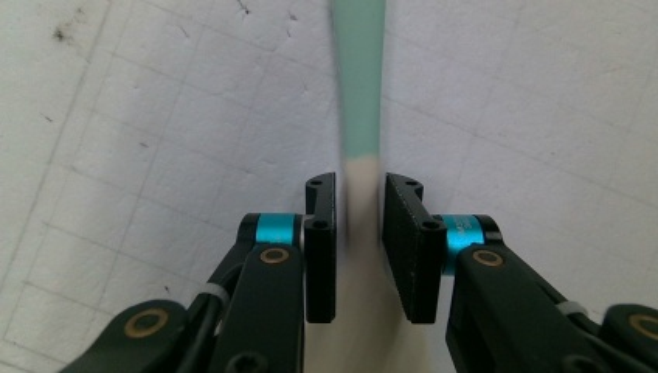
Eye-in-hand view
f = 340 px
Q: Say the depth of the surface at (110, 120).
A: 108 millimeters
Q: Say the depth of the surface at (51, 126).
A: 108 millimeters
Q: What depth does the camera see the surface at (547, 44) at?
A: 111 millimeters
Q: What's the z-distance of the surface at (380, 134) from the camera?
A: 110 millimeters
Q: From where this photo was taken, how far away is the surface at (221, 22)?
A: 109 millimeters
